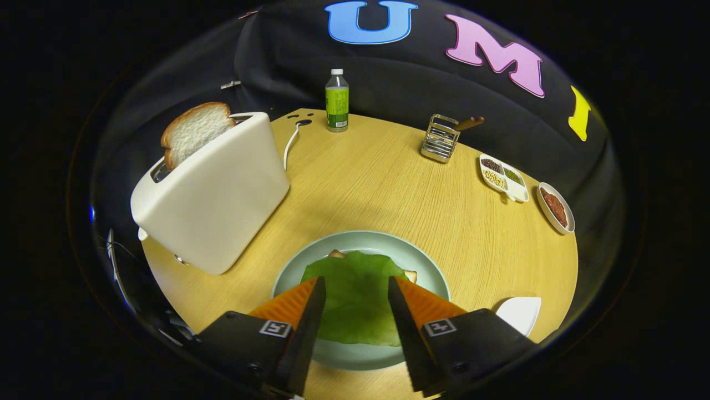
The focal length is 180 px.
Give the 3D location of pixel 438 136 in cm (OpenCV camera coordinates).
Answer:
(18.4, -19.0, 37.0)

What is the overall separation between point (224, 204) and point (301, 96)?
72.0cm

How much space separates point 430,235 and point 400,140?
1.089 feet

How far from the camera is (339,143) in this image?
450 millimetres

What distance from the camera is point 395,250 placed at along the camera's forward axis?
229mm

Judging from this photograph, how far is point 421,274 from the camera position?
0.684 feet

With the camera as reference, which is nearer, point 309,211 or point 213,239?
point 213,239

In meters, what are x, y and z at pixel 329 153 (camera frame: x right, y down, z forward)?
(-0.073, -0.148, 0.416)

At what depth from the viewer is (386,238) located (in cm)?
22.9

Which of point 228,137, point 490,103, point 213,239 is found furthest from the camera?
point 490,103

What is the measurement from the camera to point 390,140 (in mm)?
466

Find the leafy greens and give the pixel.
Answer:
(355, 295)

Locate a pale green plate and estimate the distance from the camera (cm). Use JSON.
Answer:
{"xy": [427, 266], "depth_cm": 20.6}

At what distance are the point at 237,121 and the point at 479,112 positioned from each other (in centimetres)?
63.9

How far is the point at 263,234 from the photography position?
262 mm

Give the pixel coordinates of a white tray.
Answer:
(521,314)

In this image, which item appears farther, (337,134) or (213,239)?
(337,134)

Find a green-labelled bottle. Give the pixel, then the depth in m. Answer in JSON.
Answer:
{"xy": [336, 101], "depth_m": 0.401}

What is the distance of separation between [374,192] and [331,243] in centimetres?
14.9

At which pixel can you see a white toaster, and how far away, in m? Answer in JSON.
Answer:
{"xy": [216, 195], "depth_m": 0.157}

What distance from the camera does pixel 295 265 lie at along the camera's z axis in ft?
0.654

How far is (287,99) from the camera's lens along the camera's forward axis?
65.3cm
